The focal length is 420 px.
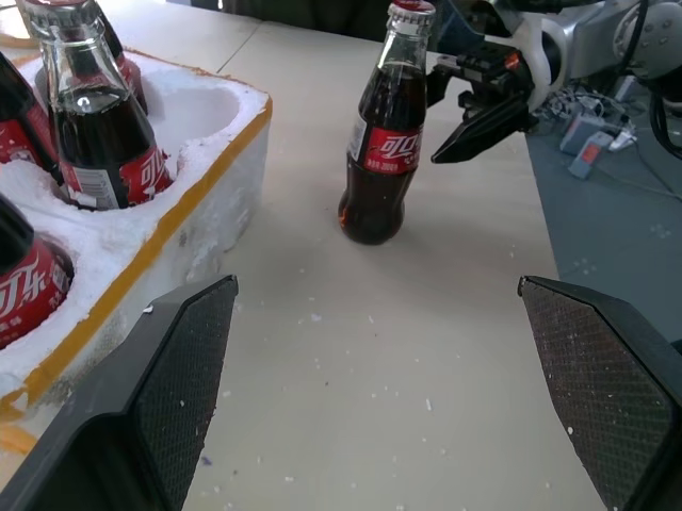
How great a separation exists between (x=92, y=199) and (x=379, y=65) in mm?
192

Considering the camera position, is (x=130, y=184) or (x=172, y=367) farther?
(x=130, y=184)

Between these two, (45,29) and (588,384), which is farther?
(45,29)

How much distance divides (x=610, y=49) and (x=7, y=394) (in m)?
0.425

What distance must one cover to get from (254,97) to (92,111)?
128mm

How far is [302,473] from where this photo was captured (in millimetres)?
225

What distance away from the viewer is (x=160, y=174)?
0.233 meters

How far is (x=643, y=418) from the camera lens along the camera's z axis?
0.062 meters

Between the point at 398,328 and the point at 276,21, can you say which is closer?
the point at 398,328

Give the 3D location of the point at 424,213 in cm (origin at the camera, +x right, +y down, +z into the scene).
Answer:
(7.6, -4.1, 39.0)

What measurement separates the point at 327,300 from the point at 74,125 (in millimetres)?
188

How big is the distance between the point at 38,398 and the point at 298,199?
25.8 centimetres

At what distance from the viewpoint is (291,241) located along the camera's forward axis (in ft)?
1.138

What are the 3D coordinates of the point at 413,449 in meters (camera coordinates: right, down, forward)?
(0.041, 0.111, 0.241)

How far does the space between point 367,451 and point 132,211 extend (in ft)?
0.598

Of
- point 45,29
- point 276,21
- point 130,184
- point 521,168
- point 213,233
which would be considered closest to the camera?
point 45,29

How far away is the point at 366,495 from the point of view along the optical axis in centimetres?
22.1

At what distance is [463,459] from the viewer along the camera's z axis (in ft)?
0.788

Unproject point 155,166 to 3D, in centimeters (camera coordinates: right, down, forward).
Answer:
(-10.2, -5.0, 22.8)

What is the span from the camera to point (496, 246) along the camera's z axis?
1.217ft

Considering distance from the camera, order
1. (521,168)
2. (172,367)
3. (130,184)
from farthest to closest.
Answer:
(521,168), (130,184), (172,367)

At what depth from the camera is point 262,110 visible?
0.964 ft

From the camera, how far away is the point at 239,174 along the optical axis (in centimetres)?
29.1
